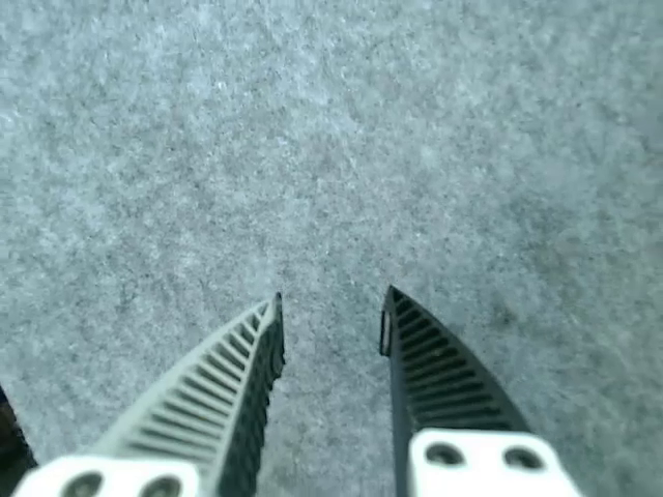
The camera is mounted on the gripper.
The spot at (480, 317) lies at roughly 151 millimetres from the camera.
The distance from the camera to the spot at (493, 97) comes out to 146 millimetres.
The spot at (637, 179) appears at a camera distance of 148 millimetres.
The spot at (624, 66) has a depth from the camera of 145 millimetres.
The scene depth at the spot at (61, 85) is 144 millimetres.
